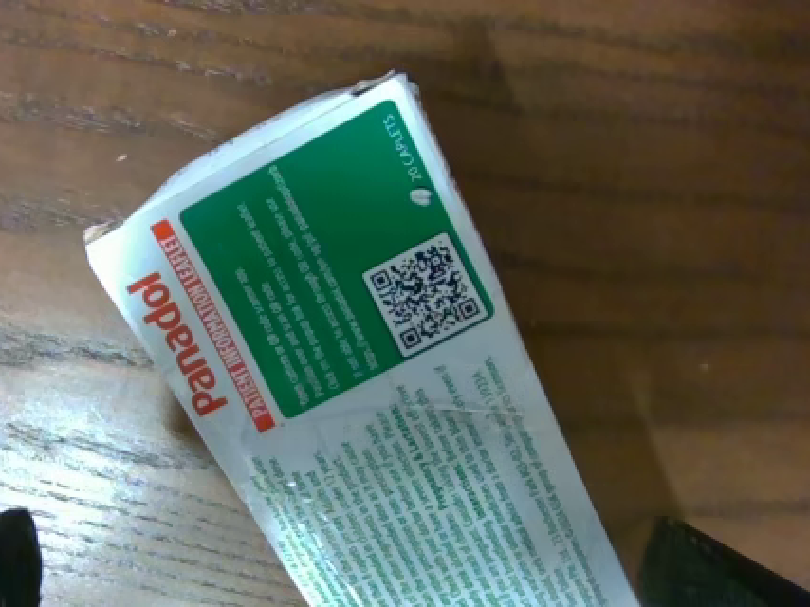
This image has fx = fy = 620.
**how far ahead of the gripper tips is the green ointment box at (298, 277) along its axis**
0.4 inches

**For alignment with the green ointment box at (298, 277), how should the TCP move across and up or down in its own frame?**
left: 0.2 inches, then up: 1.7 inches

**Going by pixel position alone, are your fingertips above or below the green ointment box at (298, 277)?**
below

